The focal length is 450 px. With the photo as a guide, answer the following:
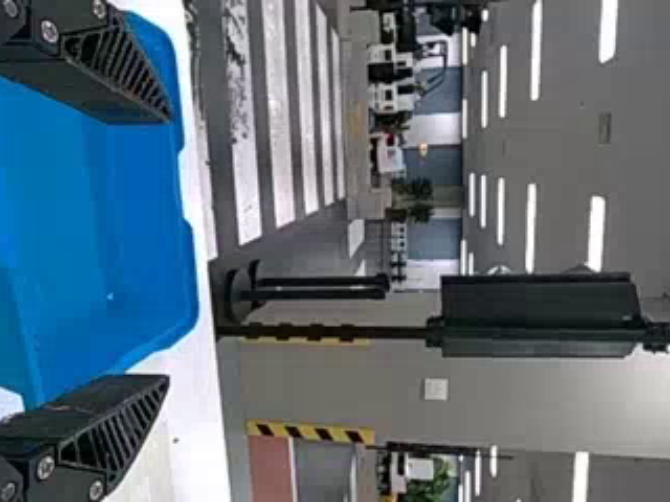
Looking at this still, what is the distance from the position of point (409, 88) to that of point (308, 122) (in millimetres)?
6000

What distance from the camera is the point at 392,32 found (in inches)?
345.00

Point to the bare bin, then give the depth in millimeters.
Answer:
(68, 229), 432 millimeters

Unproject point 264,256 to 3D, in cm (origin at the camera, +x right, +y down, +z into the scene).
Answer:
(-50.4, 3.8, 326.9)

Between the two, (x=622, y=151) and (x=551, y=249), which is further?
(x=551, y=249)

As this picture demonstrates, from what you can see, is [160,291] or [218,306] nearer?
[160,291]

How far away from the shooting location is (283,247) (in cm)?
369.1

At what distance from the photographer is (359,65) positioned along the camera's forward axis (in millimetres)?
7292

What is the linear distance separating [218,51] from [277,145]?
1.088 metres

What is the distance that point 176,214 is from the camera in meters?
0.497

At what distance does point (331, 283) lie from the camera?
2.870 meters

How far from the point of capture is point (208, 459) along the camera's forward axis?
27.85 inches

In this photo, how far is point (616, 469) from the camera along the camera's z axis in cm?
381.1

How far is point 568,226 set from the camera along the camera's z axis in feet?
16.041

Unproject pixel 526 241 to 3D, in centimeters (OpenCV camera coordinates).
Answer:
(269.4, -13.3, 636.3)

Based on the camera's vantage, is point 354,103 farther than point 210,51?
Yes

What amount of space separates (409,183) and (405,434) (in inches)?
386.65

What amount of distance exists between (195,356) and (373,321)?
213.8 cm
